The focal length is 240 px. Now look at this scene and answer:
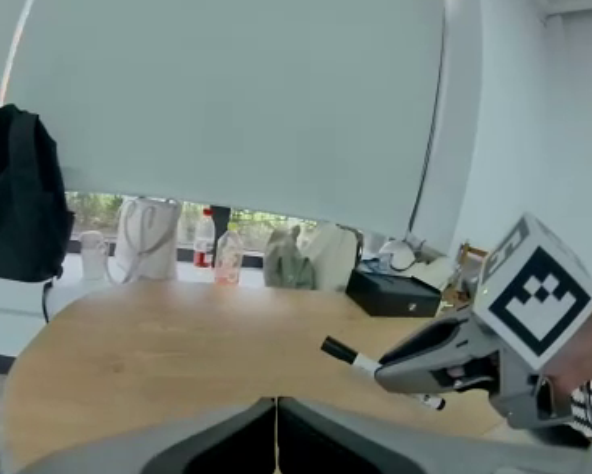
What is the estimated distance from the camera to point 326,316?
0.533m

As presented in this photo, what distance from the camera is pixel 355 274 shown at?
689 millimetres

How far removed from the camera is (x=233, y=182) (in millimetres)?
849

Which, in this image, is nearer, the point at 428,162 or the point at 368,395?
the point at 368,395

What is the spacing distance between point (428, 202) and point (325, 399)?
115.9 centimetres

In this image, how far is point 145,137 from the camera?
0.706m

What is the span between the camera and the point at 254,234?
1072 mm

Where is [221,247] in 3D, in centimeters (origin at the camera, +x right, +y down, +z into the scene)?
(-22.8, 2.9, 72.8)

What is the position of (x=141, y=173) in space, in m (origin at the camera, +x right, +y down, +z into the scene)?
(-0.504, -0.226, 0.720)

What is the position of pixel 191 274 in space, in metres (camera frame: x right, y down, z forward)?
(-0.351, 0.121, 0.762)

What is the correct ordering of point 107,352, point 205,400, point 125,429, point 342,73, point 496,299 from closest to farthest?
point 496,299
point 125,429
point 205,400
point 107,352
point 342,73

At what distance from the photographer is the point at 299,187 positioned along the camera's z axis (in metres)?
0.949

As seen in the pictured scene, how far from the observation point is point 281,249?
2.545ft

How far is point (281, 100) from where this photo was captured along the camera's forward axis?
33.82 inches

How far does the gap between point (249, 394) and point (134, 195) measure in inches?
29.49

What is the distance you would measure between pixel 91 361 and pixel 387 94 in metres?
1.325

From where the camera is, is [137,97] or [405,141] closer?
[137,97]

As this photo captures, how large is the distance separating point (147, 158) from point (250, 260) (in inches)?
21.64

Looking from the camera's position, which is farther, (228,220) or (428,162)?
(428,162)

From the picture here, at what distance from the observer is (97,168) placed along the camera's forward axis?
2.157ft

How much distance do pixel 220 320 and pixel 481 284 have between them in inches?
16.13

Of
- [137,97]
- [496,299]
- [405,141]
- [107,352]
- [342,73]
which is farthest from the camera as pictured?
[405,141]

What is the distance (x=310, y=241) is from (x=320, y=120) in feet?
1.560
